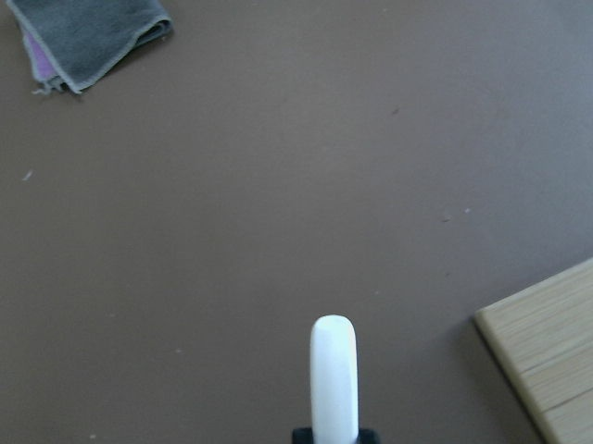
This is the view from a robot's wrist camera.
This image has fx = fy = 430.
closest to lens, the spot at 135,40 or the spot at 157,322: The spot at 157,322.
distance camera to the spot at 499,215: 29.6 centimetres.
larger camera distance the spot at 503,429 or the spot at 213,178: The spot at 213,178.
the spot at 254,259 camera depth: 30.7 centimetres.
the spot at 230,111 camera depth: 35.1 centimetres.
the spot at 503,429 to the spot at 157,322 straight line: 23.1 centimetres.
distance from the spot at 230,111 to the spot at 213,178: 6.0 centimetres.
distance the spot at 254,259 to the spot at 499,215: 17.4 centimetres.
